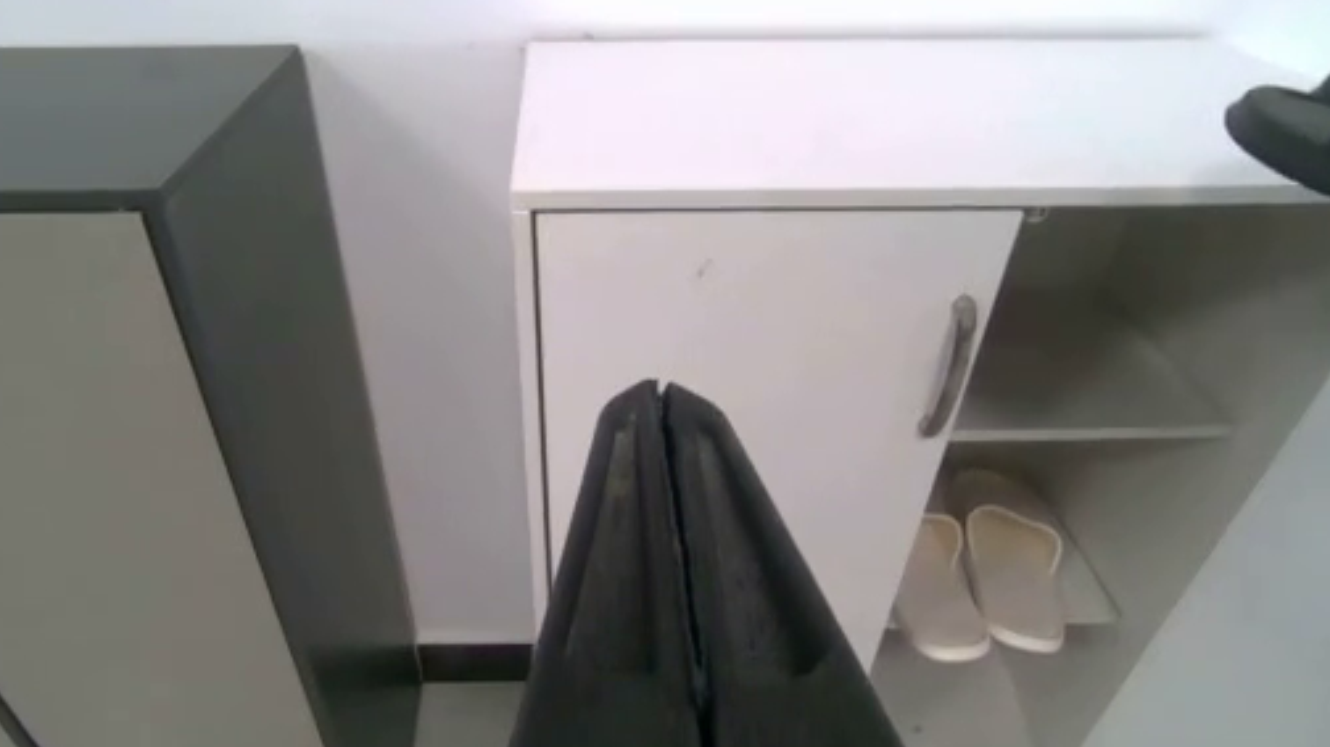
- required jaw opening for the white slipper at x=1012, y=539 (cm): 9
